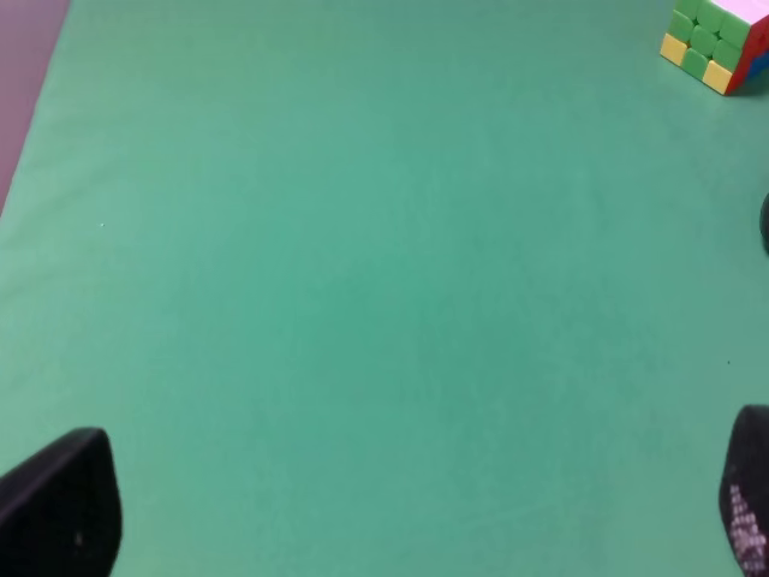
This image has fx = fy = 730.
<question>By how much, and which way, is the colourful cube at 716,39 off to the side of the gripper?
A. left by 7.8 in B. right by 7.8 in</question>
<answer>B</answer>
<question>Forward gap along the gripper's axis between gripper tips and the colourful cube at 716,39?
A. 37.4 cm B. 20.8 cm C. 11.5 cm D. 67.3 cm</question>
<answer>A</answer>
